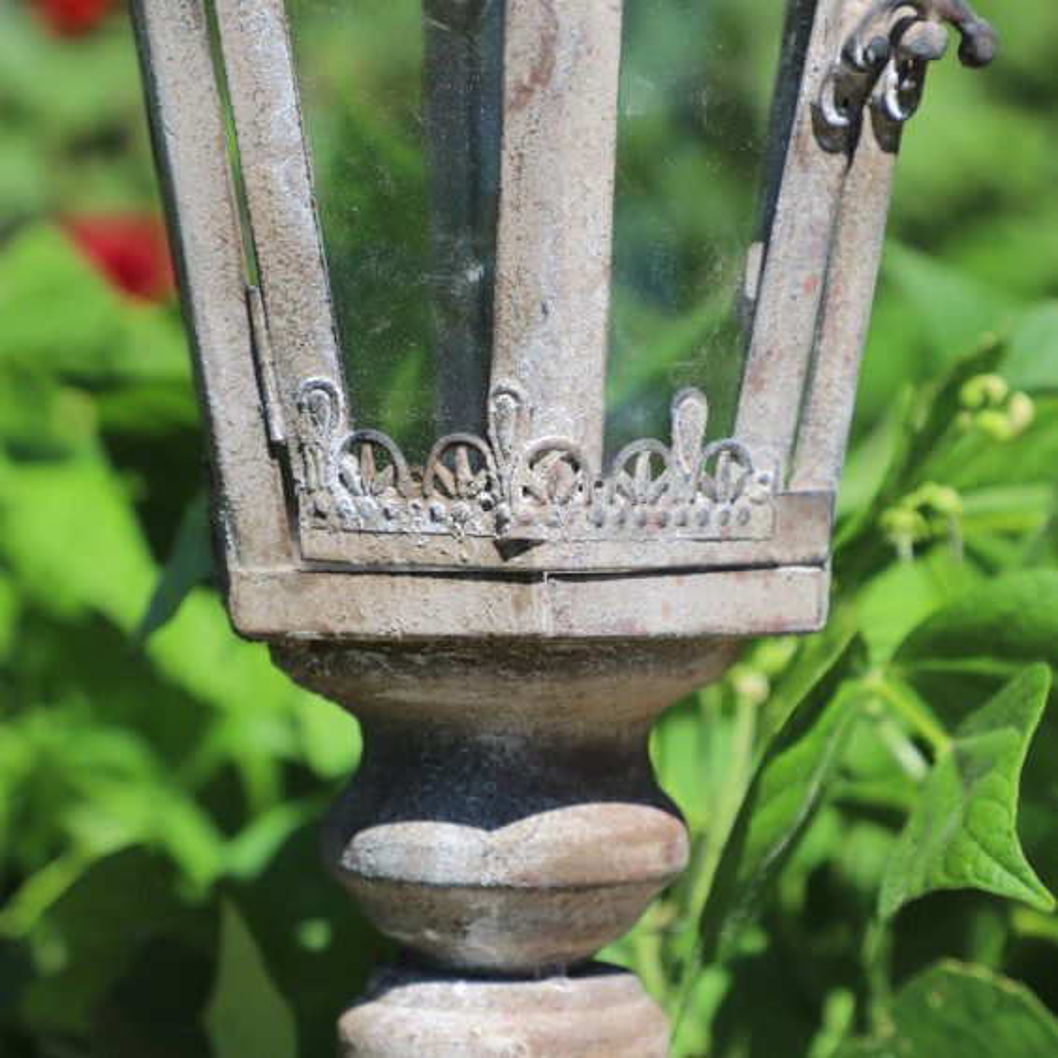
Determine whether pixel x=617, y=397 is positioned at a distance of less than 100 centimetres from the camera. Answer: Yes.
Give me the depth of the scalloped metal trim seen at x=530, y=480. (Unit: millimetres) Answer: The camera is 528 millimetres from the scalloped metal trim seen at x=530, y=480.
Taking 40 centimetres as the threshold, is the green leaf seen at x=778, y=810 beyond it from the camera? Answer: Yes.
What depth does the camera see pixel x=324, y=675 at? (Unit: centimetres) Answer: Maybe 56.9 centimetres.
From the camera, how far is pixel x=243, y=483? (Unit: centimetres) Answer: Approximately 55.5 centimetres.
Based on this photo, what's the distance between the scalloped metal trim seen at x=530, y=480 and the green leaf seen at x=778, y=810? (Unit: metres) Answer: About 0.123 metres apart.
